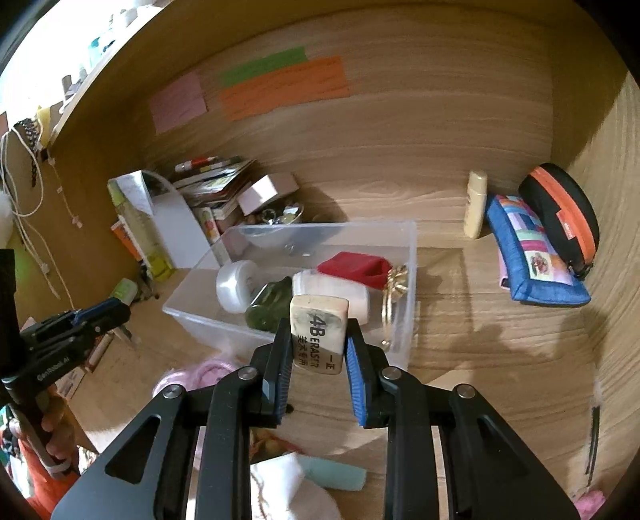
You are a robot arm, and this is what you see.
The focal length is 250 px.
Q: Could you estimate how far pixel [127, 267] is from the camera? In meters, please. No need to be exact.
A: 0.42 m.
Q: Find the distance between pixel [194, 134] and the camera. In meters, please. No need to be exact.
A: 0.37 m.
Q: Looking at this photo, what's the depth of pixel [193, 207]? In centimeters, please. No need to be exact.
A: 35 cm.
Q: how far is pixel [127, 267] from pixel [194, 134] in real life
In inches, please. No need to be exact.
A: 12 in.
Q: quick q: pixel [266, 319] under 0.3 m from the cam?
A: Yes.
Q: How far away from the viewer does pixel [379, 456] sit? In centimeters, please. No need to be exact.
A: 15 cm.
